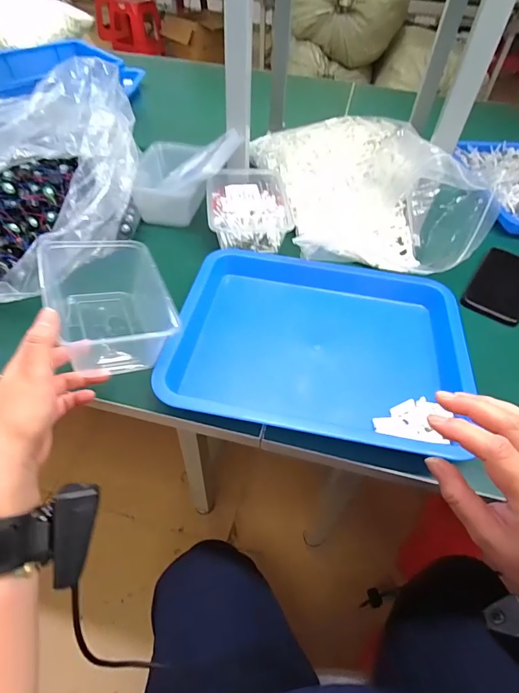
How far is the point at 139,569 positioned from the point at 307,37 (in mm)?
2181

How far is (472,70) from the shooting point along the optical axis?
18.69 inches

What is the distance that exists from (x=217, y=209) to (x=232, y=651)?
1.902ft

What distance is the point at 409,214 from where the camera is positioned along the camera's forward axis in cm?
61.3

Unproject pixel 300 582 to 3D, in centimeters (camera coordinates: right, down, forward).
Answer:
(10.5, 60.2, 99.1)

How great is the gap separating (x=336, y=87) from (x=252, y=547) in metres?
1.338

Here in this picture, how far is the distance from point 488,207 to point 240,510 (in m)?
0.909

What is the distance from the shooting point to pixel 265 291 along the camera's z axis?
1.788 ft

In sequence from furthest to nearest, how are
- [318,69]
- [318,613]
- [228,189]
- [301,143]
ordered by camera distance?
[318,69], [318,613], [301,143], [228,189]

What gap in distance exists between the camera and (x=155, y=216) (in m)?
0.626

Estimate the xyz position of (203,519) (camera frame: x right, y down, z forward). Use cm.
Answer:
(-14.5, 44.8, 101.0)

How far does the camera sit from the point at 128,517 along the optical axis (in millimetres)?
1013

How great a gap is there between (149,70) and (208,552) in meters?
1.598

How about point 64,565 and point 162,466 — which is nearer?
point 64,565

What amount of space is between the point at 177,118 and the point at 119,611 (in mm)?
1620

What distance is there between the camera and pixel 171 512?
1.014 m

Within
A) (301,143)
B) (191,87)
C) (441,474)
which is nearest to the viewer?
(441,474)

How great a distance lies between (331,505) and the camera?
1.003m

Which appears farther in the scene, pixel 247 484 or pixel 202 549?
pixel 247 484

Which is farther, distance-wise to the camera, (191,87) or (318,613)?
(191,87)

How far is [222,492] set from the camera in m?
1.069

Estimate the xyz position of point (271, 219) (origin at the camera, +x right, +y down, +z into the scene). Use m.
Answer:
(0.018, -0.183, 0.563)

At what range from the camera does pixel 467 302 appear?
539 mm
